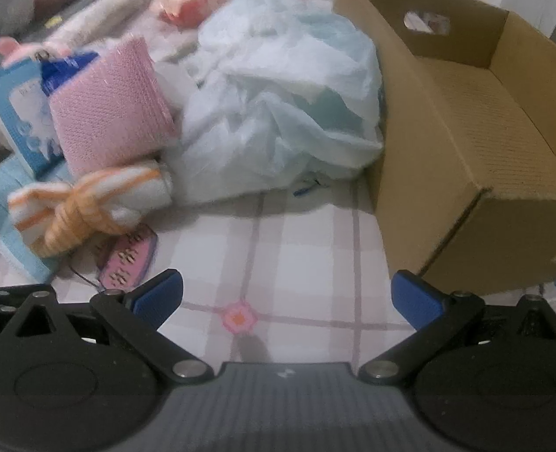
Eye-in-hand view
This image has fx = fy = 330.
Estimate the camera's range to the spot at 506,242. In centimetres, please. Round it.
14 cm
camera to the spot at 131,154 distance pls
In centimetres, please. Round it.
22 cm
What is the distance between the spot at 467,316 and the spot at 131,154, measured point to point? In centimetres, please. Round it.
23 cm
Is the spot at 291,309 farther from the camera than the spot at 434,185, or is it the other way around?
the spot at 291,309
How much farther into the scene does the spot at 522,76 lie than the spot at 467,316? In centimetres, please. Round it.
25 cm
